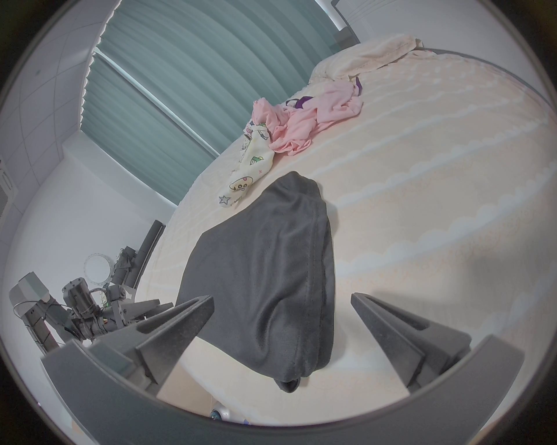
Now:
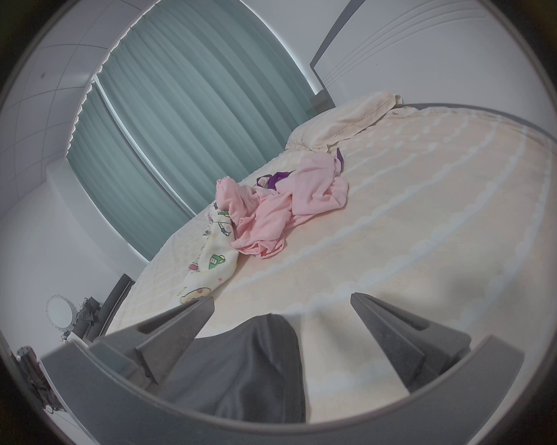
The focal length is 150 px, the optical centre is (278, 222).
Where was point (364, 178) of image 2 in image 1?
[376, 98]
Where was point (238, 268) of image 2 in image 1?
[273, 165]
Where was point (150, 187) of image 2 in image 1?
[174, 135]
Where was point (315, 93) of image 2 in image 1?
[339, 29]
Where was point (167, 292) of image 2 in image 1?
[207, 207]
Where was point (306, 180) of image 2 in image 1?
[328, 98]
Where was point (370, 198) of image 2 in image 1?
[377, 108]
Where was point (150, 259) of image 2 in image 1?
[179, 201]
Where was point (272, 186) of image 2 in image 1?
[300, 106]
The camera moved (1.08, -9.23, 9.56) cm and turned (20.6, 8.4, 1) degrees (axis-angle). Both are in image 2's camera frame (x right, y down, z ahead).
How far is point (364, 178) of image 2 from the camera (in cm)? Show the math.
Match in image 1: (376, 98)
Lens distortion: too large to triangulate
Depth by eye: about 24.9 cm
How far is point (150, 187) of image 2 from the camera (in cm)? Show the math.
Match in image 1: (174, 135)
Lens distortion: too large to triangulate
Depth by eye: about 145.9 cm
